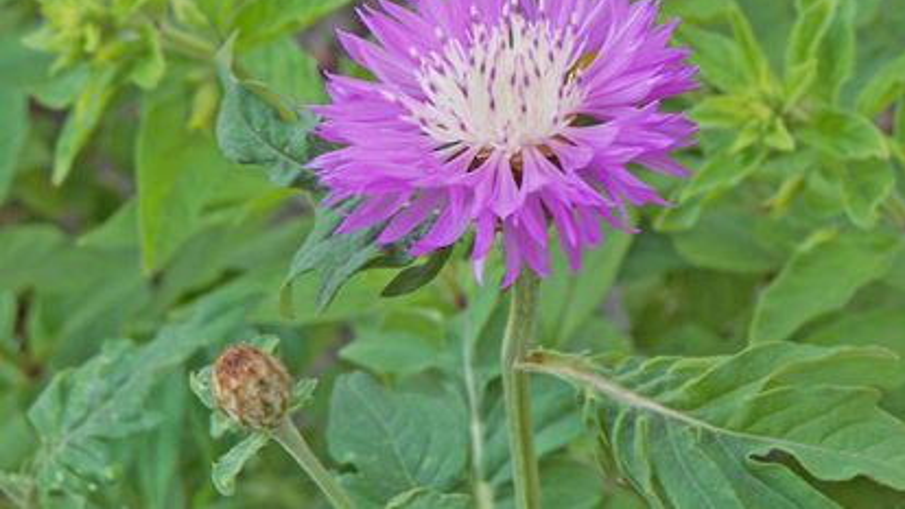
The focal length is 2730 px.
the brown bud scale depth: 0.392 metres
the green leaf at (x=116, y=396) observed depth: 0.479 metres
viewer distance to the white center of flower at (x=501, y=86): 0.403 metres
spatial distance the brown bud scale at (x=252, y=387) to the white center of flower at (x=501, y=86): 0.057 metres
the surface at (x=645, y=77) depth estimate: 0.396 metres
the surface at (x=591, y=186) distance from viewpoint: 0.396 metres
